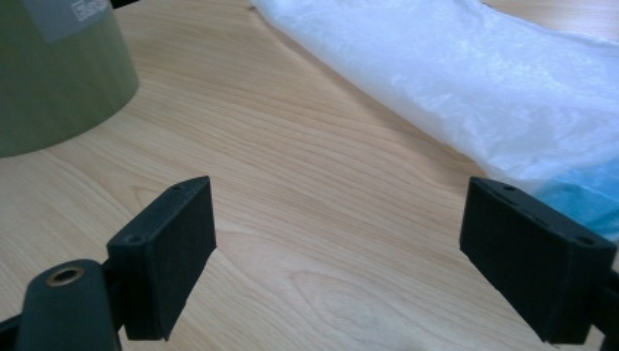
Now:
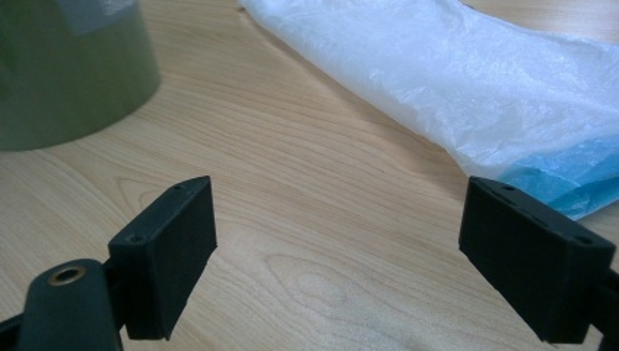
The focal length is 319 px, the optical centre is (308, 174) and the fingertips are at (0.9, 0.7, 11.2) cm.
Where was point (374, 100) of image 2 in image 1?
[397, 107]
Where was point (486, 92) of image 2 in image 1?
[513, 99]
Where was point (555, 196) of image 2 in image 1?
[598, 216]
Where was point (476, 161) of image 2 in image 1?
[509, 174]
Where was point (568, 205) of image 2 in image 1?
[611, 223]
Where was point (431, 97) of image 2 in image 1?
[458, 105]
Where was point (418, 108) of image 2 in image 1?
[444, 117]
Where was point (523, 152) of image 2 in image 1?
[559, 166]
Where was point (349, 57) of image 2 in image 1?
[369, 61]
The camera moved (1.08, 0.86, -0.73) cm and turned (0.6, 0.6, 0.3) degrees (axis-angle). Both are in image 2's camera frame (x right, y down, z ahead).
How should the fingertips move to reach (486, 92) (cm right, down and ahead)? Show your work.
Match in image 1: (513, 99)
Lens distortion: small
Without the rotation = (513, 99) rotated by (-0.6, -0.6, -0.3) degrees = (507, 102)
Shift in x = 507 - 486 = 21 px
Pixels from centre = 507 - 308 = 199 px
Depth = (focal length * move right - pixels from centre * move ahead) / shift = (319 * 1.08 - 199 * (-0.73)) / 21 = (344.52 - (-145.27)) / 21 = 489.79 / 21 = 23.3 cm
Right of the camera = (x - centre x) * depth / focal length = (486 - 308) * 23.3 / 319 = 13.0 cm
Down from the camera = (y - centre y) * depth / focal length = (92 - 174) * 23.3 / 319 = -6.0 cm
From the fingertips = (right, down, depth) - fingertips = (13.0, -6.0, 23.3) - (0.9, 0.7, 11.2) = (12.1, -6.7, 12.1) cm
Between the fingers? no
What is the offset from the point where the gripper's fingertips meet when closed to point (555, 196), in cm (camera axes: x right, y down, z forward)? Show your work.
Match in image 1: (598, 216)
Lens distortion: small
Without the rotation = (598, 216) rotated by (-0.6, -0.6, -0.3) degrees = (593, 217)
Shift in x = 593 - 555 = 38 px
Pixels from centre = 593 - 308 = 285 px
Depth = (focal length * move right - pixels from centre * move ahead) / shift = (319 * 1.08 - 285 * (-0.73)) / 38 = (344.52 - (-208.05)) / 38 = 552.57 / 38 = 14.5 cm
Right of the camera = (x - centre x) * depth / focal length = (555 - 308) * 14.5 / 319 = 11.2 cm
Down from the camera = (y - centre y) * depth / focal length = (196 - 174) * 14.5 / 319 = 1.0 cm
From the fingertips = (right, down, depth) - fingertips = (11.2, 1.0, 14.5) - (0.9, 0.7, 11.2) = (10.3, 0.3, 3.3) cm
Between the fingers? no
